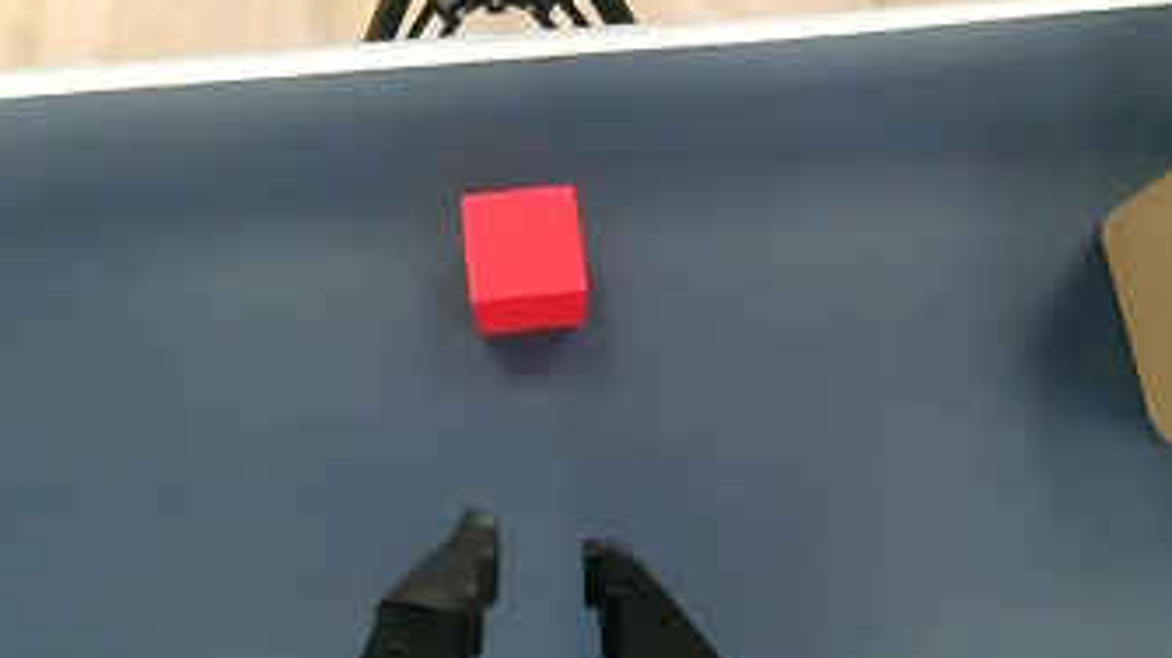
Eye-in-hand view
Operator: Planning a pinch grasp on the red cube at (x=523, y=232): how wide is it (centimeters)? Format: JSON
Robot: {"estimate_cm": 3.2}
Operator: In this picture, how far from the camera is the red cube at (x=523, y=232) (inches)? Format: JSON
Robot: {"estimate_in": 9.1}
